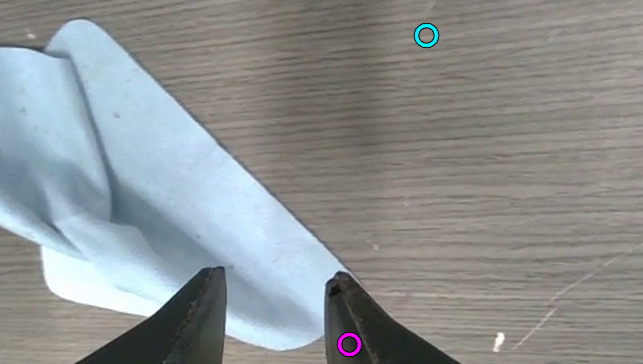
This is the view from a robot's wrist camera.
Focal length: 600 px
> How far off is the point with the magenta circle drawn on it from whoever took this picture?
approximately 96 mm
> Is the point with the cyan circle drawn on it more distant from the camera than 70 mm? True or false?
true
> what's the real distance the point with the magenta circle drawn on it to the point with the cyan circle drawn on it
approximately 100 mm
